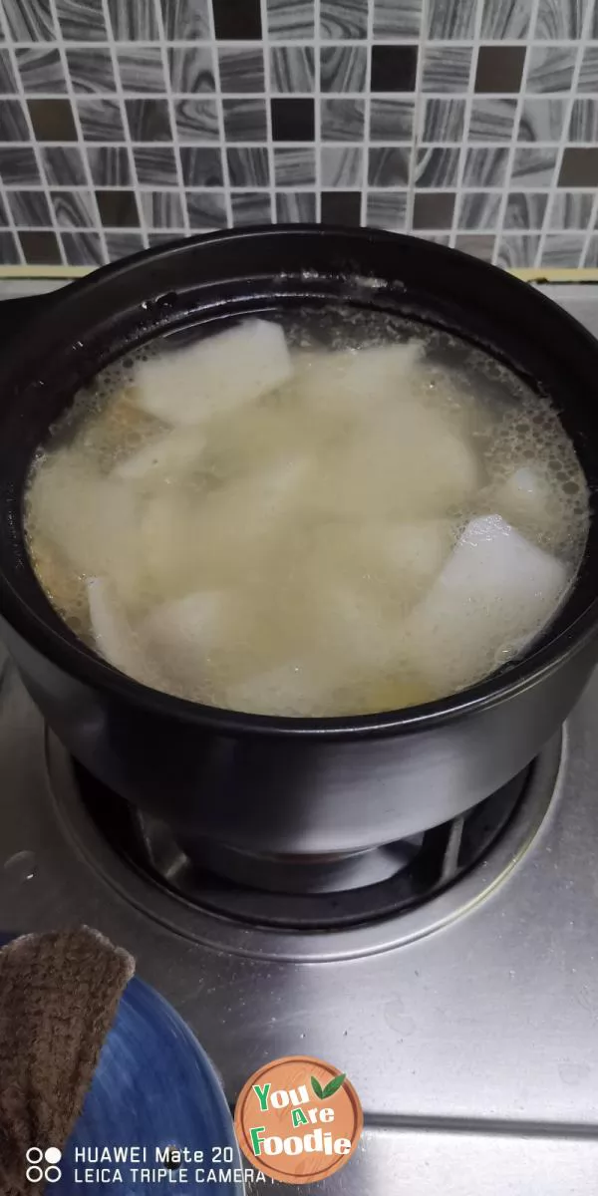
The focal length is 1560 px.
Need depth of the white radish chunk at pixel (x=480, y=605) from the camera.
51.2 cm
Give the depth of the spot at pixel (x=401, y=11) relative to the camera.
61.3 cm
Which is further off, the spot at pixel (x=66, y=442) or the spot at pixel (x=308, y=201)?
the spot at pixel (x=308, y=201)
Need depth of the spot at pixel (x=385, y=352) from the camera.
59.1 cm
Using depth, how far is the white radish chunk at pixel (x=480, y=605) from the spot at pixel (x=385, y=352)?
12.7 cm
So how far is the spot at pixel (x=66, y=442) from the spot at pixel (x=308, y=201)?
19.7 cm
